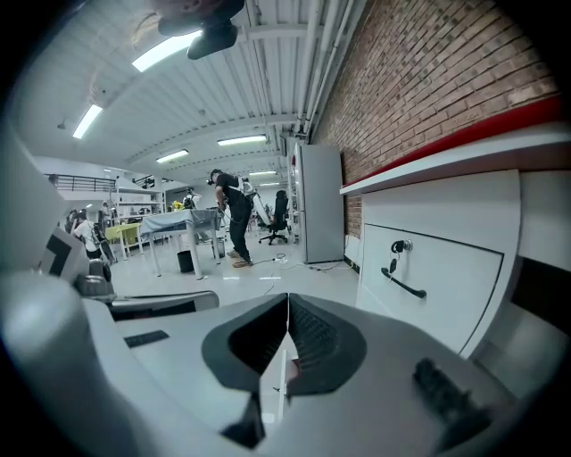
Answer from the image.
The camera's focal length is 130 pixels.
Tell me by how much point (310,197) is farther from the camera than point (393,186). (in m)

1.35 meters

point (357,120) further than 0.5 meters from cam
Write 1 for yes and 0 for no.

1

Say the depth of point (305,177). (in m)

1.53 meters

Roughly how far is point (310,197) from point (357,120) in the actual scene in m?

0.98 meters

